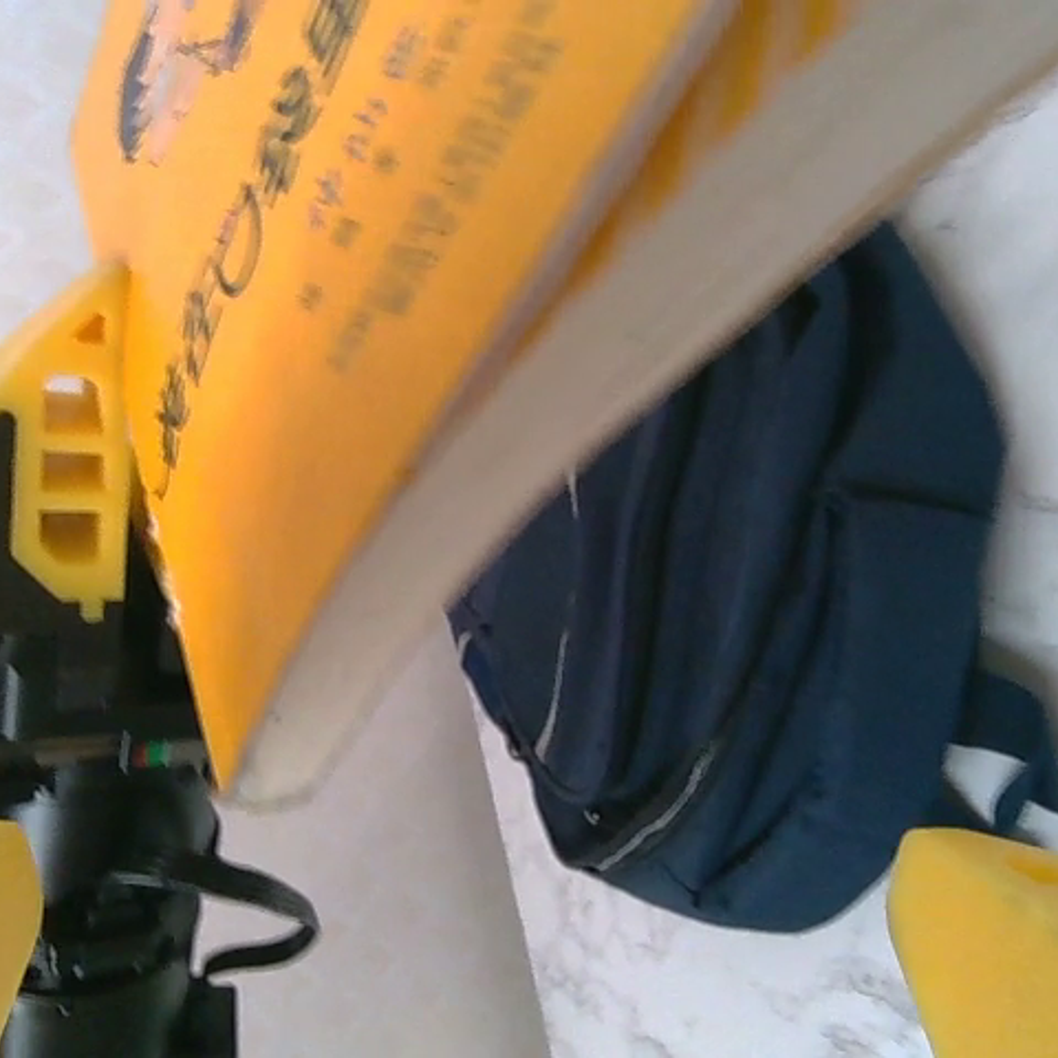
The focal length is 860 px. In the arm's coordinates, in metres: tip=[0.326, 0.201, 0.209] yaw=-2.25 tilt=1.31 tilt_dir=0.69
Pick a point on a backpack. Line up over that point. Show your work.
Backpack: pixel (746, 640)
Going straight down, the gripper lands: right of the picture
Gap right in the picture ≈ -0.123 m
Gap up in the picture ≈ -0.037 m
Picture right, in the arm's axes = (cos(yaw), sin(yaw)) = (cos(-2.25), sin(-2.25)) = (-0.628, -0.778)
Picture up, in the arm's axes = (-sin(yaw), cos(yaw)) = (0.778, -0.628)
Move = gap right · picture right + gap up · picture up = -0.123 · (-0.628, -0.778) + (-0.037) · (0.778, -0.628) = (0.048, 0.119) m
Goal = tip + move = (0.326, 0.201) + (0.048, 0.119) = (0.374, 0.320) m
Length of the move = √(0.048² + 0.119²) = 0.128 m
Lined up before the move (within 0.02 m)? 0.128 ≥ 0.02, so no
